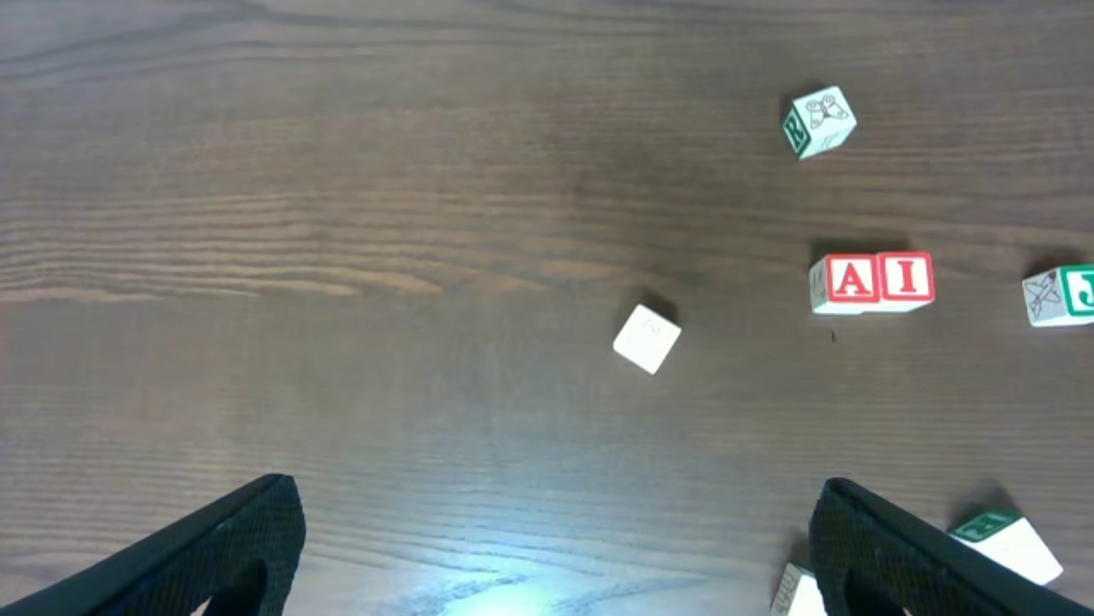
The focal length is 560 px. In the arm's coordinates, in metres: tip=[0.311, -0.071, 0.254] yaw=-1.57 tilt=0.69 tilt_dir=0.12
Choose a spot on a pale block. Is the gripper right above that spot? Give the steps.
Pale block: pixel (1057, 290)
Where the gripper would land: (587, 458)
Offset right in the image ~ 0.270 m
Offset up in the image ~ 0.098 m
Image right, in the arm's axes = (cos(yaw), sin(yaw)) = (cos(-1.57), sin(-1.57)) = (0.001, -1.000)
Image up, in the arm's axes = (-sin(yaw), cos(yaw)) = (1.000, 0.001)
Move = offset right * image right + offset up * image up = 0.270 * (0.001, -1.000) + 0.098 * (1.000, 0.001) = (0.098, -0.270) m
New position = tip + move = (0.311, -0.071) + (0.098, -0.270) = (0.409, -0.341) m
Distance to move = sqrt(0.098**2 + (-0.270)**2) = 0.287 m
Lined up (within 0.02 m)? 0.287 >= 0.02, so no
